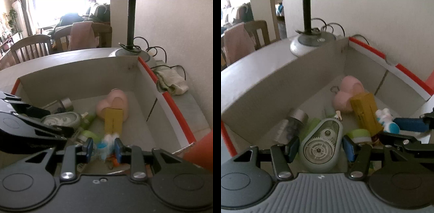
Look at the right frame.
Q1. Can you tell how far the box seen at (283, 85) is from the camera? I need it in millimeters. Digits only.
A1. 174

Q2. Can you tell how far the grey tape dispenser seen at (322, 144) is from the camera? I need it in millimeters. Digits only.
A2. 136

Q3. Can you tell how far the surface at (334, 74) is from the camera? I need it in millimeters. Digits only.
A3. 272

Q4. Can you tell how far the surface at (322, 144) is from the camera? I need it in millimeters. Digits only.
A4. 136

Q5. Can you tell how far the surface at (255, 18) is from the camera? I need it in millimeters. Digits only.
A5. 1143

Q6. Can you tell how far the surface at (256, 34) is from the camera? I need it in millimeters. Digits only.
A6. 634

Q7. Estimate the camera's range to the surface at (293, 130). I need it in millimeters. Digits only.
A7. 190

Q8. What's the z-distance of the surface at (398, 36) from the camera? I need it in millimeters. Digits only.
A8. 326

